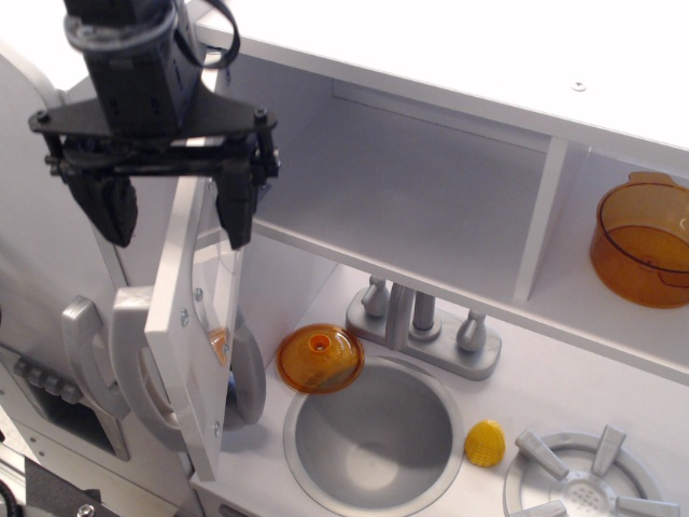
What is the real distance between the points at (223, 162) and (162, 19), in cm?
6.4
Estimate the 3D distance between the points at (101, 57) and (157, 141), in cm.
4.3
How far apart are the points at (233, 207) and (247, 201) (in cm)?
0.7
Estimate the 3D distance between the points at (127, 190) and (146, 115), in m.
0.068
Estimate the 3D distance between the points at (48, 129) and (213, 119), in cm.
6.7
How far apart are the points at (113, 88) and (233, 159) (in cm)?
5.4
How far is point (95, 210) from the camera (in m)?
0.291
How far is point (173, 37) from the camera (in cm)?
25.2
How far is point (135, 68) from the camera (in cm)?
23.9
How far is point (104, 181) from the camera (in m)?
0.286
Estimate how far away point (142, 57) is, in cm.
23.6
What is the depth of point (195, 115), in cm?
27.0
